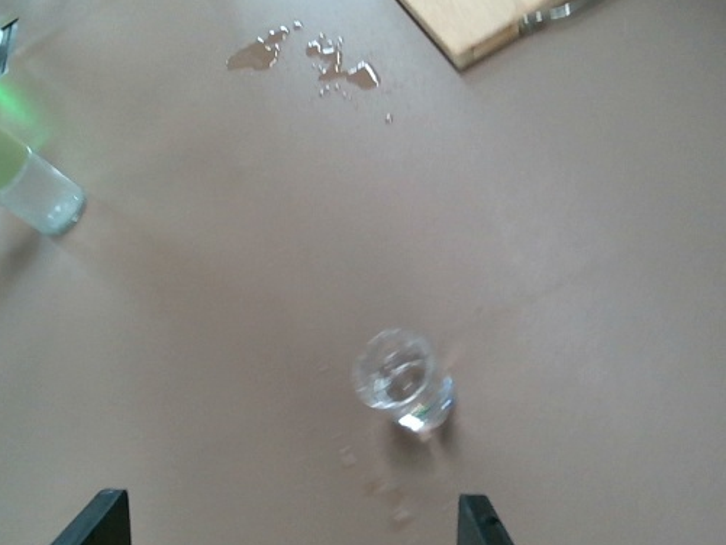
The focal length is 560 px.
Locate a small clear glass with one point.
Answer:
(403, 380)

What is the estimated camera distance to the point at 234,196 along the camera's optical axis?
1.833 feet

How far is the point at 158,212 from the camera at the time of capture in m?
0.594

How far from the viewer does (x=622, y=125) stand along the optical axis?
425 mm

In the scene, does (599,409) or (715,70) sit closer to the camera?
(599,409)

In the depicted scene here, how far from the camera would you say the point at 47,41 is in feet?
3.180

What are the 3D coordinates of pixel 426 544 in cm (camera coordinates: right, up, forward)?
(3.8, -16.2, 32.7)

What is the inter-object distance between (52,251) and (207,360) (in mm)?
306

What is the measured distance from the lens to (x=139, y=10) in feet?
2.869

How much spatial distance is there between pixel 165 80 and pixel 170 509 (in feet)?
1.802

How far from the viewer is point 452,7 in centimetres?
54.2

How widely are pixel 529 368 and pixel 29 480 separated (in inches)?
17.23

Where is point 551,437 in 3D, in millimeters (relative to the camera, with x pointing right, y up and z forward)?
(111, -98, 332)

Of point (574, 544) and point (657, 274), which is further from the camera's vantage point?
point (657, 274)

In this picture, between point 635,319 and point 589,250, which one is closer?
point 635,319

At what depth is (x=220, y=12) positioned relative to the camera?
0.761 m

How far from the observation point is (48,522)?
0.443 m

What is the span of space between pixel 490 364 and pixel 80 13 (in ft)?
3.206
